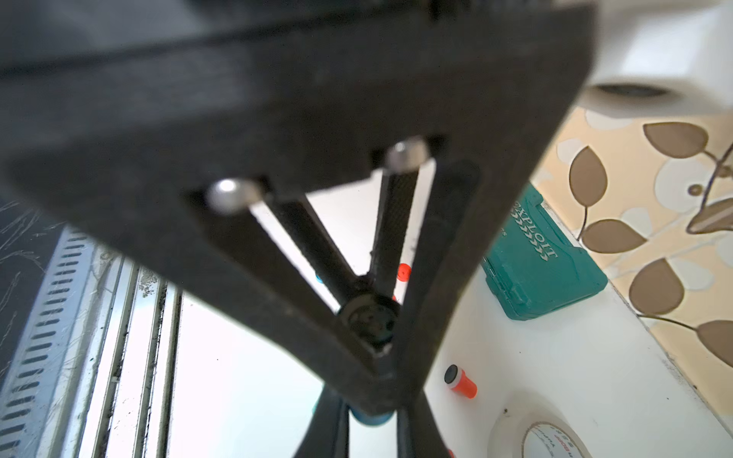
Which is nearer to the camera, would you say: point <346, 278> or the green case at <543, 270>? Answer: point <346, 278>
What distance is point <577, 304> from the camera at in cm? Answer: 44.2
If I'm looking through this camera, how far away is point <635, 162> in cm? Answer: 47.3
What's the depth to point <587, 153> in cm? Answer: 54.4
Could you estimate how far point <75, 410> is from the camera in cm? Answer: 24.3
Depth to point <272, 391>, please. (in cm) Answer: 28.3
The green case at <543, 270> is how far from point <635, 162> in cm? Answer: 28.9
the depth at point <634, 191> in cm? Answer: 47.9
